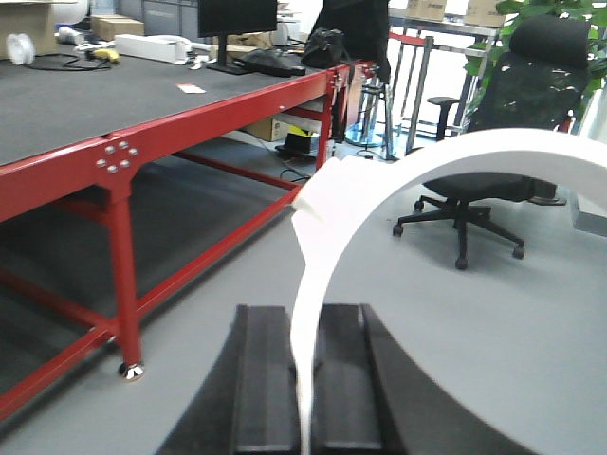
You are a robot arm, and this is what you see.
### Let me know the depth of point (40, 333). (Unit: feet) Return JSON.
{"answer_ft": 5.5}

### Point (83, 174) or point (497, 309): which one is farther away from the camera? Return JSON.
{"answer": "point (497, 309)"}

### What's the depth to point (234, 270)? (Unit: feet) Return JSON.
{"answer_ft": 6.5}

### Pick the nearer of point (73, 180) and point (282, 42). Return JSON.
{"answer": "point (73, 180)"}

